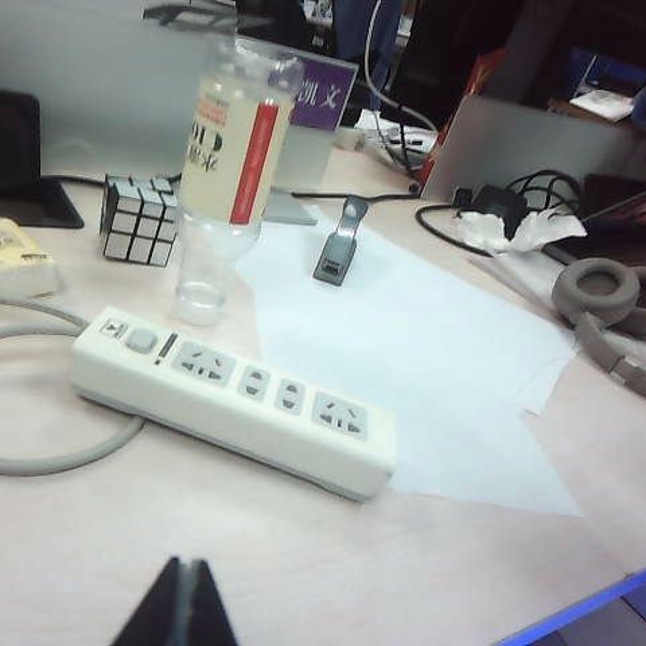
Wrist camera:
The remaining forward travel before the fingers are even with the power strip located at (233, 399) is 0.217 m.
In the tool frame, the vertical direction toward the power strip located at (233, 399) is down.
